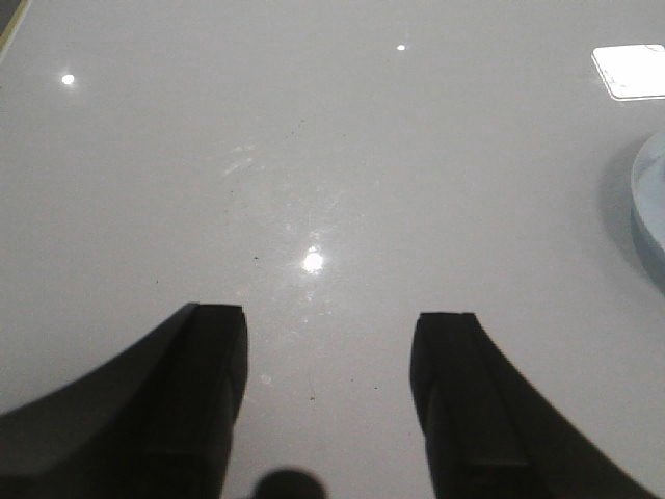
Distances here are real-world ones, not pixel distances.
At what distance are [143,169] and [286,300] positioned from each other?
0.183 m

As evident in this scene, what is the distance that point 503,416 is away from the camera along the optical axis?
0.269 ft

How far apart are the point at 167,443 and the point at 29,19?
656mm

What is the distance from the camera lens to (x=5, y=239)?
15.93 inches

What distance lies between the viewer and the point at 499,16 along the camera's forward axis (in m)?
0.536

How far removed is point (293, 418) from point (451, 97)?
12.37 inches

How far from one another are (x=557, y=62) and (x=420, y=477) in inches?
15.50

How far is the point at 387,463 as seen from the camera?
296 millimetres

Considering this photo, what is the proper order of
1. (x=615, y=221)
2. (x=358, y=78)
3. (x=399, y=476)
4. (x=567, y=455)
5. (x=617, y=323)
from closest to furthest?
(x=567, y=455) < (x=399, y=476) < (x=617, y=323) < (x=615, y=221) < (x=358, y=78)

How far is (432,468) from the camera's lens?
3.77 inches

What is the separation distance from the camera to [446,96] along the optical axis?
0.473 m

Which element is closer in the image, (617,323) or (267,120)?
(617,323)

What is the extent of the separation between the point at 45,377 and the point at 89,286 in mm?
68

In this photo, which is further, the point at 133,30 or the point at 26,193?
the point at 133,30

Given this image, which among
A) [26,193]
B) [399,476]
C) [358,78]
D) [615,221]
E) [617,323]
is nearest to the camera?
[399,476]

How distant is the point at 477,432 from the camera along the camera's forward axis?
0.258 ft

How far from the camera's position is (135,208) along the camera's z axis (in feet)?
1.365

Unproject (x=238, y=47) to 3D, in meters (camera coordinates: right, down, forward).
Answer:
(-0.099, -0.186, 0.533)

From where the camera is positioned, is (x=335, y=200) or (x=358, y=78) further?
(x=358, y=78)

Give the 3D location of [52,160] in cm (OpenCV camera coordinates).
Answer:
(-24.8, -5.8, 45.3)

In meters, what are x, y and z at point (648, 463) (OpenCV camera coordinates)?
(0.178, 0.134, 0.289)

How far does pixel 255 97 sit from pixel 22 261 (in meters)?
0.241

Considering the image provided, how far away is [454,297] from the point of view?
0.354 meters
